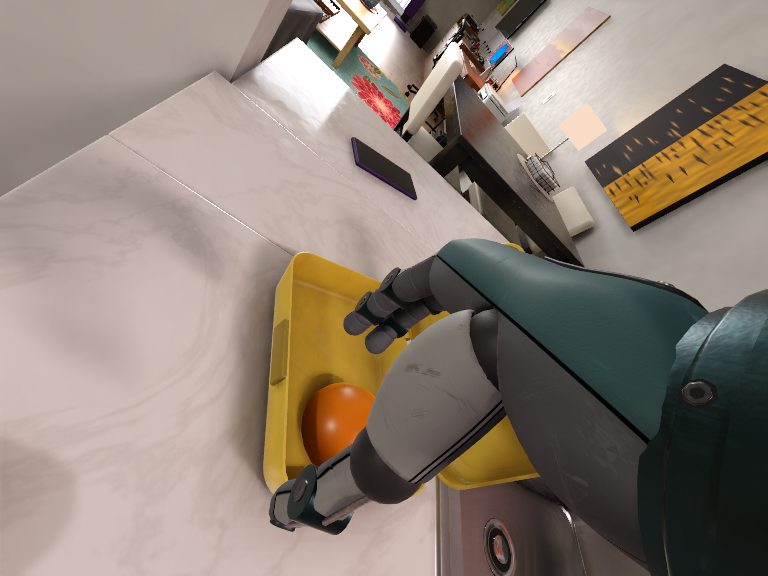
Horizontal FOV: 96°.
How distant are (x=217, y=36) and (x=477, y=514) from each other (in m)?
0.820

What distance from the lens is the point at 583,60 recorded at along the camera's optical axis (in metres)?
3.034

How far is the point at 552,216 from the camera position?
1.783 metres

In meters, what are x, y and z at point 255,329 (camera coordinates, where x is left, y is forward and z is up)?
(0.113, 0.305, -0.036)

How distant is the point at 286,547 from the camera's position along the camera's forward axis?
0.238m

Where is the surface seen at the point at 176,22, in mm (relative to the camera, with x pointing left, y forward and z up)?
(252, 423, 322)

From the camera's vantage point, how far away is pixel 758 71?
1702 mm

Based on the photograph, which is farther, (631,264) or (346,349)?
(631,264)

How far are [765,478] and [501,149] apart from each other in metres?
1.937

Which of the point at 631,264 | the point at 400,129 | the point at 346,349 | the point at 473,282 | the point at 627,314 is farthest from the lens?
the point at 400,129

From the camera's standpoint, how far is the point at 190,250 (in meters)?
0.301

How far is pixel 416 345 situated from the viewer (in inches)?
3.59

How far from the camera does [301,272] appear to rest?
0.353 metres

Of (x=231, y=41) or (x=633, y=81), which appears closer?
(x=231, y=41)

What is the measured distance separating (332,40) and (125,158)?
11.735 feet

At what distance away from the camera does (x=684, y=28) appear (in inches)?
89.36

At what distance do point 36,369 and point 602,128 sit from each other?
251.2 cm

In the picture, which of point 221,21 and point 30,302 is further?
point 221,21

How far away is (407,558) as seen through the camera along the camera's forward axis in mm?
295

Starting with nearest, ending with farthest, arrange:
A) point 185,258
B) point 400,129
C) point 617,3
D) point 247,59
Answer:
point 185,258 → point 247,59 → point 400,129 → point 617,3

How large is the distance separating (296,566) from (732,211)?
200.3cm

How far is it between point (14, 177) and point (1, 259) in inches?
23.44

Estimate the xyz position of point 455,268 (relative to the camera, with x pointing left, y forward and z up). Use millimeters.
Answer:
(-23, 113, 6)
